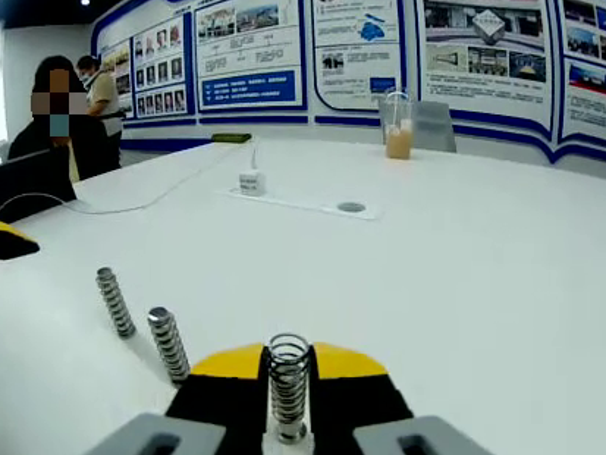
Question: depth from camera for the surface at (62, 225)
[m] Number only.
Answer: 0.398

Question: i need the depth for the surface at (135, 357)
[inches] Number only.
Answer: 7.2

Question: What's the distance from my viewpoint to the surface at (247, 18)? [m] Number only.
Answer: 2.126

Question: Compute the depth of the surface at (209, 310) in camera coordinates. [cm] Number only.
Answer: 23.9

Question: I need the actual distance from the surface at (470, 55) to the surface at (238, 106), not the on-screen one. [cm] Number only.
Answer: 193.7

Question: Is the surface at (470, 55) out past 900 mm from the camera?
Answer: Yes.

